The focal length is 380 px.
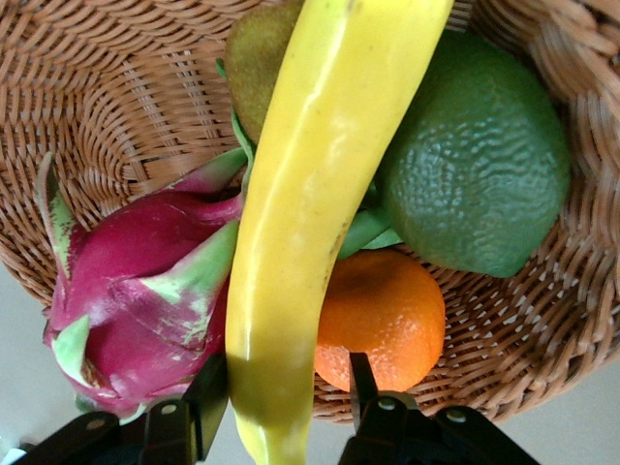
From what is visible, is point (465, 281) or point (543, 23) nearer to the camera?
point (543, 23)

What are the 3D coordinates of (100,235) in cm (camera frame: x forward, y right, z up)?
(16.7, -9.5, -0.1)

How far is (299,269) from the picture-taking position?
0.122m

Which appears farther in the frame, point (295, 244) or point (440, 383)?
point (440, 383)

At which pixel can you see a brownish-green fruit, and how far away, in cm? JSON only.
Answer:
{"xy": [260, 58], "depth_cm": 13.5}

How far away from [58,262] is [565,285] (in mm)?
214

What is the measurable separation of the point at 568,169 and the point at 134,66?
0.698 ft

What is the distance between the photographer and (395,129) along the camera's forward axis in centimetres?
10.9

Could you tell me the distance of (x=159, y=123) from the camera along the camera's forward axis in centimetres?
22.3

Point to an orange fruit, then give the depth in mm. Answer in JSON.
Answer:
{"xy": [383, 309], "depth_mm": 160}

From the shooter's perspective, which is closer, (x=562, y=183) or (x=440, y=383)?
(x=562, y=183)

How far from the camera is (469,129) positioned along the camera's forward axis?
109mm

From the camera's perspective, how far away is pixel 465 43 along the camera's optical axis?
4.48 inches

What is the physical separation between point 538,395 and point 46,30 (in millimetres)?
272

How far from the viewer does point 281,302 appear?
0.412 feet

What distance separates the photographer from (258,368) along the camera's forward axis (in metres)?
0.133

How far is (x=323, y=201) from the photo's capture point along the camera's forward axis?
11.2 centimetres

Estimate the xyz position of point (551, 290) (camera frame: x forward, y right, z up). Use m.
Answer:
(0.149, 0.096, -0.022)

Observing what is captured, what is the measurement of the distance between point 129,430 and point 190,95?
168 millimetres

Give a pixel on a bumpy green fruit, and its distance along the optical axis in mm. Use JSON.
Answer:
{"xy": [474, 165], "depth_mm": 111}
